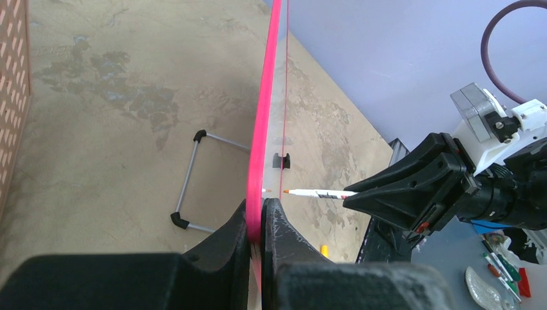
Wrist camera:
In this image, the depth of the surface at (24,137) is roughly 29.4 cm.
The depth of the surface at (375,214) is 32.6 cm.
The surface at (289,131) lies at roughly 57.8 cm from the camera.
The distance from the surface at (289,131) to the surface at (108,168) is 34.5 cm.
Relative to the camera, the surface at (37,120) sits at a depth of 30.8 cm.
